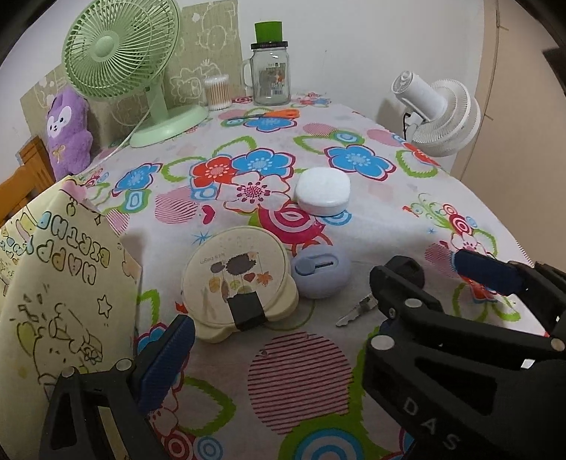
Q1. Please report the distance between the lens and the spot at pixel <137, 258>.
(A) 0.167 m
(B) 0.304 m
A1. A

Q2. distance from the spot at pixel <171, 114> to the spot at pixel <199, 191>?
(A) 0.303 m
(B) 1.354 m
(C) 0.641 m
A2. A

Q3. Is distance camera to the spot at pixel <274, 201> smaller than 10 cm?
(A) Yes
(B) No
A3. B

